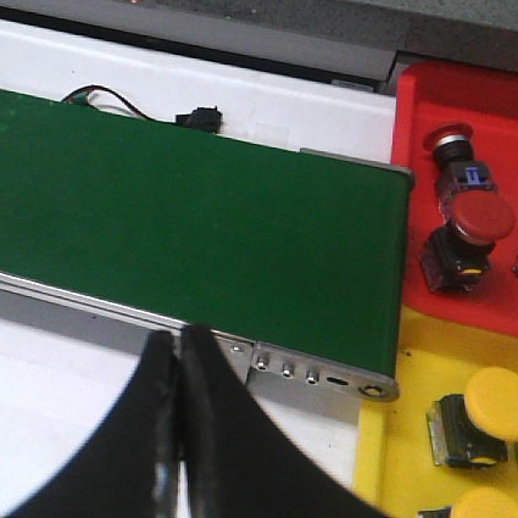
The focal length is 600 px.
**One statement says the yellow button near (501, 402) is right of the image centre; another says it is left. Which should be rejected, the second or the first?**
the second

**Pushing the yellow-capped btn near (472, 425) rightward: does that bring it nearer the image centre?**
no

**If one sentence says the yellow-capped btn is not left of centre and another says the yellow-capped btn is not right of centre, which sentence is correct, the second or the first?**
the first

